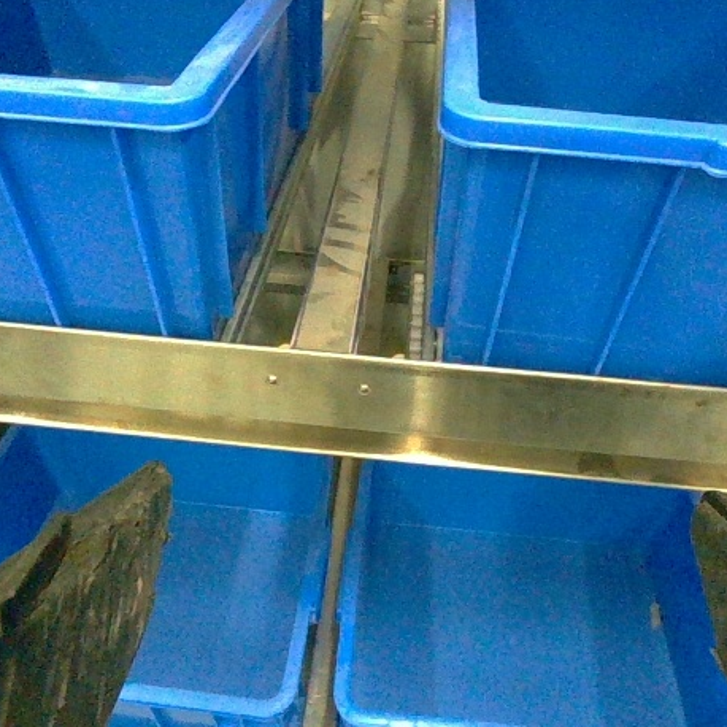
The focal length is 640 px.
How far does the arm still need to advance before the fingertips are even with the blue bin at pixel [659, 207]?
About 20.5 cm.
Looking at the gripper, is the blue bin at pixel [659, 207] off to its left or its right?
From what I can see, right.
